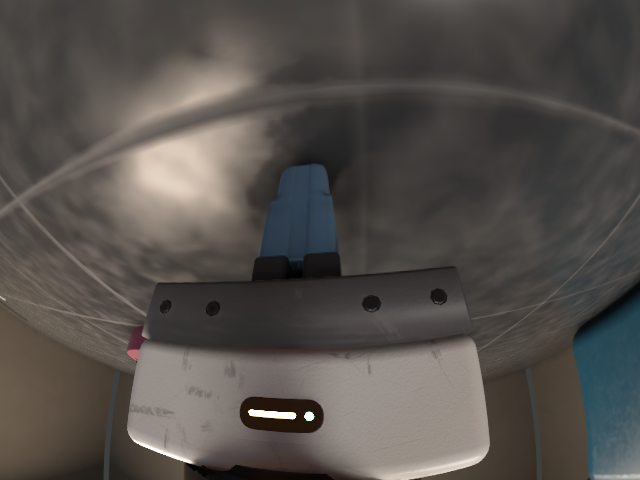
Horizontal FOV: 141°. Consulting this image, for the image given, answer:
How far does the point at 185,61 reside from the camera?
77 mm

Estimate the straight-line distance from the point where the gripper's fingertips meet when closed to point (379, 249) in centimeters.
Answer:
7.2

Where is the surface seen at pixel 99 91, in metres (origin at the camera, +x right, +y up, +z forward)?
(-0.105, 0.071, 0.077)

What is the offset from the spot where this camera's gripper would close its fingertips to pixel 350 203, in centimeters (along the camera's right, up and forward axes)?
(2.2, -0.3, 1.2)

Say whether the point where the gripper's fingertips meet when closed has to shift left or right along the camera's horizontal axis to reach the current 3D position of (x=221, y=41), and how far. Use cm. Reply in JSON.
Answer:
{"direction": "left", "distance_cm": 3.2}

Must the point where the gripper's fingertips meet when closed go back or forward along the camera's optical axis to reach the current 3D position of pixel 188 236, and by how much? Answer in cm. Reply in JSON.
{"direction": "forward", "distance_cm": 3.5}

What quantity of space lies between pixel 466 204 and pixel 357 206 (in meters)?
0.068

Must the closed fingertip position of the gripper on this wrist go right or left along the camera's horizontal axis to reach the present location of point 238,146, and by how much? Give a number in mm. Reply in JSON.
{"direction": "left", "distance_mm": 33}

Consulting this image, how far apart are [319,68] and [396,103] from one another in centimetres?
3.5

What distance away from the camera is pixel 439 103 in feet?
0.303

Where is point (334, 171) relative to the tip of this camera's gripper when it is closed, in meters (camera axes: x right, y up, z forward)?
(0.012, 0.011, -0.005)

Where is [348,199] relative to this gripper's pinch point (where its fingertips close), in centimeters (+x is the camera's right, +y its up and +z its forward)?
(2.1, -0.1, 1.0)

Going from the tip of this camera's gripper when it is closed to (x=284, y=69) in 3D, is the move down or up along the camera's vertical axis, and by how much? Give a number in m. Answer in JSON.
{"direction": "up", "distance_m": 0.042}

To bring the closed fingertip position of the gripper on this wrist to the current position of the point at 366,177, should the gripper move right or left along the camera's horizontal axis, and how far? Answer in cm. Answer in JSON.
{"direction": "right", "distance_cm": 2.9}

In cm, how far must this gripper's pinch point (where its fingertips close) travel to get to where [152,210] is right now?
10.4

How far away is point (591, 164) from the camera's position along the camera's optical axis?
3.98 inches

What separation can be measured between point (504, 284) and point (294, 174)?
9.96 inches

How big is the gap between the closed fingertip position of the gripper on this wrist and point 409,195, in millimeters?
55

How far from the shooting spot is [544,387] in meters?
1.604

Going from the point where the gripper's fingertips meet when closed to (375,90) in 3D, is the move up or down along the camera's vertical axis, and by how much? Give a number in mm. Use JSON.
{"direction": "up", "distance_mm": 37}
